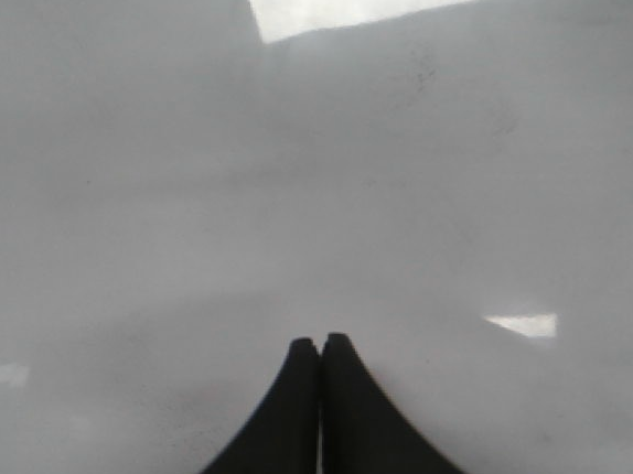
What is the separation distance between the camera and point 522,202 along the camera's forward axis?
0.508 feet

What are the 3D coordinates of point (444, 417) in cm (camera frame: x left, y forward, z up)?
(-3.8, 16.1, -5.3)

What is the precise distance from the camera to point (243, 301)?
17.0 cm

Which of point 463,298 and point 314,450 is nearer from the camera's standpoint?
point 314,450

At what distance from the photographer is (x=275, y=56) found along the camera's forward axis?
0.545 ft

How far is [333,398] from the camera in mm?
88

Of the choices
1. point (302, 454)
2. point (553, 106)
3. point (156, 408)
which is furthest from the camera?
point (156, 408)

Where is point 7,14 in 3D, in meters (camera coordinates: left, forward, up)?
(0.102, 0.180, 0.073)

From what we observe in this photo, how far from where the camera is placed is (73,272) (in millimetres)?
179

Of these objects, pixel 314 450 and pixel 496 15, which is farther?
pixel 496 15

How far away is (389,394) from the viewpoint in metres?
0.163

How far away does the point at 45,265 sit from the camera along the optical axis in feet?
0.590

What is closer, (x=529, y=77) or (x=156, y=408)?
(x=529, y=77)

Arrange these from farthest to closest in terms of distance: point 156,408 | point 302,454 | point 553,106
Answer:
point 156,408 → point 553,106 → point 302,454

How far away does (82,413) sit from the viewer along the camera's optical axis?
180 millimetres

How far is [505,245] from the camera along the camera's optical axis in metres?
0.156

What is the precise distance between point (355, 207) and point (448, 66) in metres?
0.049

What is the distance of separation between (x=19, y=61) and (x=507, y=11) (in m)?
0.154

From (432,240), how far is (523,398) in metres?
0.052

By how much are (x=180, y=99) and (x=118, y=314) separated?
0.072 metres

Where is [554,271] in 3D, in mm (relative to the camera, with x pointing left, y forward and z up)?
(-67, 154, -10)

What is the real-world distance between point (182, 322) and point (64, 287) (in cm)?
4.2

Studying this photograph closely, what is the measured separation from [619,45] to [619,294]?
69 mm
